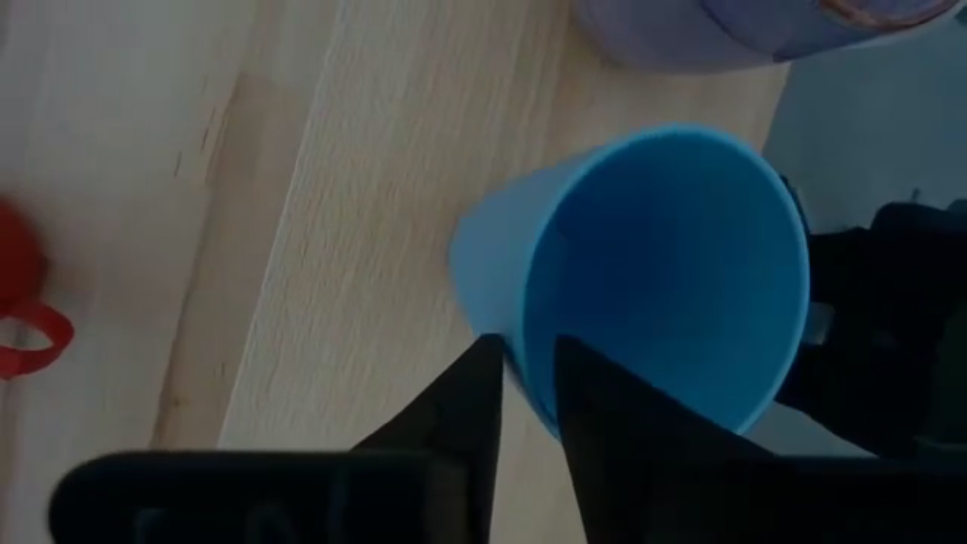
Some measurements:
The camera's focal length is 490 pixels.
The horizontal offset in the image from the tool tip to the red mug is ten inches left.
Seen from the hand camera, aiming at the light-blue cup calls for a shift up.
Looking down the gripper's axis, the fingertips are behind the red mug by six inches.
The arm's lateral step to align the jaws with the light-blue cup is two inches right.
Along the tool axis, the light-blue cup sits beyond the tool tip by two inches.
